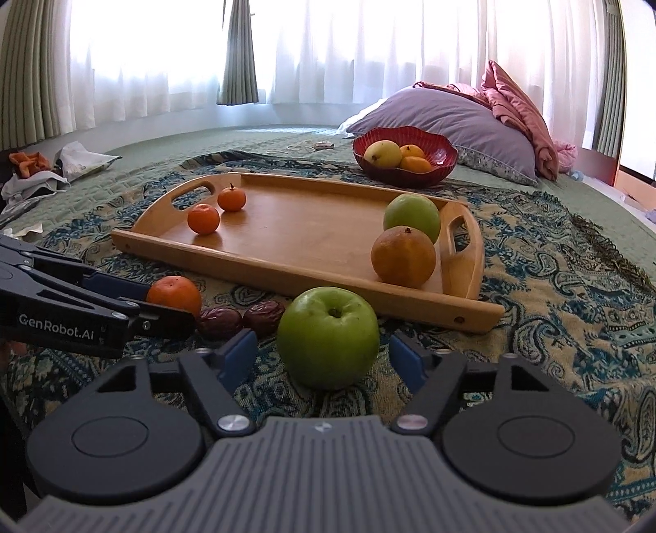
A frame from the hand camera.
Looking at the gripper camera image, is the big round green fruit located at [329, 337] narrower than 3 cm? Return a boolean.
False
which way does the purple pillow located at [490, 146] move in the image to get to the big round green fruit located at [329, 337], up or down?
Down.
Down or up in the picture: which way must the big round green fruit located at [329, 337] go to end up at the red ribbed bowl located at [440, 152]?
Up.
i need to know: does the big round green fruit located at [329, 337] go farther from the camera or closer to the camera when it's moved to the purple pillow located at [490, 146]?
Farther.
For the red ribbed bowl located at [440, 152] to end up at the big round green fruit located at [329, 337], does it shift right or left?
Left.
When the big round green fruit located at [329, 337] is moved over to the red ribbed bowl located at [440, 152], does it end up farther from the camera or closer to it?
Farther.
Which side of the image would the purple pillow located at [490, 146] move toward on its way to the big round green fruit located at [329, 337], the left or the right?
Left.
